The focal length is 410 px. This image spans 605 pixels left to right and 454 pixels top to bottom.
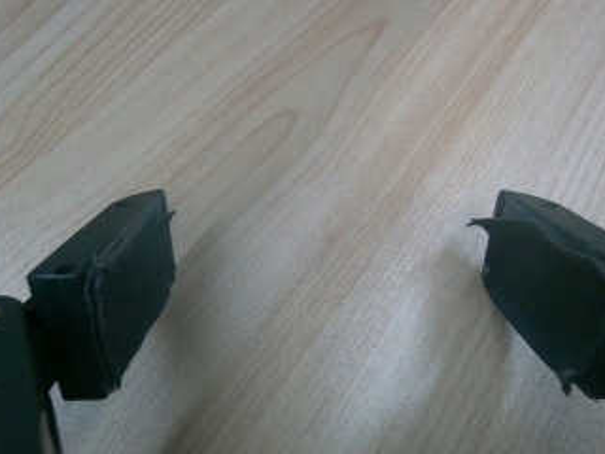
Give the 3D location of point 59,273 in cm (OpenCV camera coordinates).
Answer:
(-3.8, 0.7, 6.4)

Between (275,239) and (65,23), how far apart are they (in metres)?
0.107

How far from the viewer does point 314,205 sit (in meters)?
0.113

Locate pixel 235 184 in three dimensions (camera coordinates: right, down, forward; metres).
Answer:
(-0.019, -0.012, 0.115)

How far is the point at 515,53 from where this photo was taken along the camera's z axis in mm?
137

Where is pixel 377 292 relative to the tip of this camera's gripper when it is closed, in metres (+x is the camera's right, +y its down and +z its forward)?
(0.009, 0.010, -0.009)

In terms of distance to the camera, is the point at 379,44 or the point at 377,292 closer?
the point at 377,292

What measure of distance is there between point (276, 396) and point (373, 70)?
0.101 meters

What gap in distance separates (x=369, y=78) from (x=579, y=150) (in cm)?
6.7

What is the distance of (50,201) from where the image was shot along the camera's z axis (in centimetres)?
11.1

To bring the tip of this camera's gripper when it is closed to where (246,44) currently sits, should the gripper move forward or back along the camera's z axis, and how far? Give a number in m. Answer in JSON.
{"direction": "forward", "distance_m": 0.023}

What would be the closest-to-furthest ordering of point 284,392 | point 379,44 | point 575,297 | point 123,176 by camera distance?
point 575,297
point 284,392
point 123,176
point 379,44

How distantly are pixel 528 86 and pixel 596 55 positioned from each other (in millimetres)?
30

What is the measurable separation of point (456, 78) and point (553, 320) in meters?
0.086

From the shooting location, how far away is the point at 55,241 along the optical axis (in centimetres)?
10.7

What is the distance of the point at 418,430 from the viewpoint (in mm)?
92

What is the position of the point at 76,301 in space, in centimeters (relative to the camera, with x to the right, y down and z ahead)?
(-3.5, 1.1, 6.2)

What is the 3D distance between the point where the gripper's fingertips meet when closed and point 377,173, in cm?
2.5

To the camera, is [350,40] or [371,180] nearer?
[371,180]

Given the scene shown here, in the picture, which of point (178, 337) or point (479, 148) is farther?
point (479, 148)

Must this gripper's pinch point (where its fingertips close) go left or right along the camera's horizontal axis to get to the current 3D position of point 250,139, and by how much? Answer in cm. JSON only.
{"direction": "left", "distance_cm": 2.5}

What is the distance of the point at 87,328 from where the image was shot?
64 millimetres

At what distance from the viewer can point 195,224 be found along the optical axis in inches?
4.32

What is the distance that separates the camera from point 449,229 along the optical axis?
0.365ft

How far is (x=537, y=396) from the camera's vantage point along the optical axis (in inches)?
3.75

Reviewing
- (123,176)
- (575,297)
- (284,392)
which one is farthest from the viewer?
(123,176)
